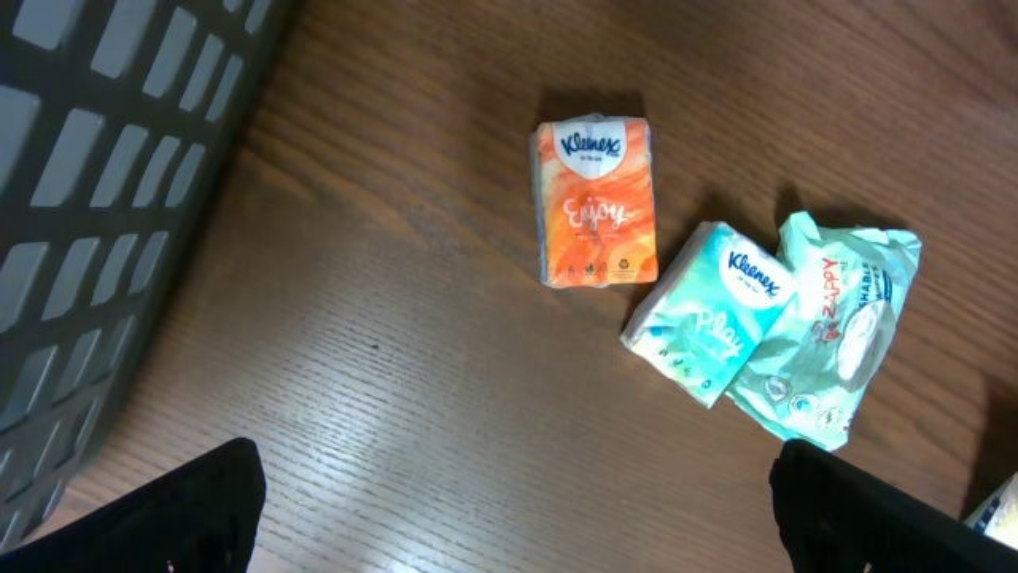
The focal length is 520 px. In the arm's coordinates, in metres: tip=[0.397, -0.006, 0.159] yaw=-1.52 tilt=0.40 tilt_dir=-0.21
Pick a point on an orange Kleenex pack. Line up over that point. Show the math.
Orange Kleenex pack: pixel (592, 148)
Going straight down, the gripper lands at: (474, 332)
Offset right in the image ≈ 0.051 m
Offset up in the image ≈ 0.086 m
Image right, in the arm's axes = (cos(yaw), sin(yaw)) = (cos(-1.52), sin(-1.52)) = (0.051, -0.999)
Image up, in the arm's axes = (-sin(yaw), cos(yaw)) = (0.999, 0.051)
Move = offset right × image right + offset up × image up = 0.051 × (0.051, -0.999) + 0.086 × (0.999, 0.051) = (0.089, -0.047) m
New position = tip + move = (0.397, -0.006) + (0.089, -0.047) = (0.486, -0.053) m
Length of the move = √(0.089² + (-0.047)²) = 0.101 m
Lined up before the move (within 0.02 m)? 0.101 ≥ 0.02, so no
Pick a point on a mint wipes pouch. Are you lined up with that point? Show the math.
Mint wipes pouch: pixel (797, 389)
Going straight down, the gripper lands at: (474, 332)
Offset right in the image ≈ 0.155 m
Offset up in the image ≈ -0.024 m
Image right, in the arm's axes = (cos(yaw), sin(yaw)) = (cos(-1.52), sin(-1.52)) = (0.051, -0.999)
Image up, in the arm's axes = (-sin(yaw), cos(yaw)) = (0.999, 0.051)
Move = offset right × image right + offset up × image up = 0.155 × (0.051, -0.999) + (-0.024) × (0.999, 0.051) = (-0.016, -0.156) m
New position = tip + move = (0.397, -0.006) + (-0.016, -0.156) = (0.381, -0.162) m
Length of the move = √((-0.016)² + (-0.156)²) = 0.157 m
Lined up (within 0.02 m)? 0.157 ≥ 0.02, so no
